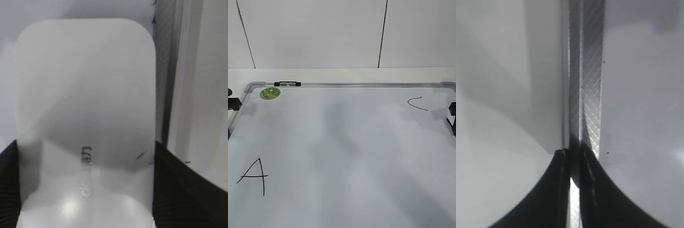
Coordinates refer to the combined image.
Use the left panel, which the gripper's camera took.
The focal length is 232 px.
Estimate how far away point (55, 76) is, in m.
0.099
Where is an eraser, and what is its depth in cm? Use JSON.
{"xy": [84, 94], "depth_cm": 10.0}
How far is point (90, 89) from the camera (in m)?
0.100
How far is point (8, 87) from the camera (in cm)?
13.2
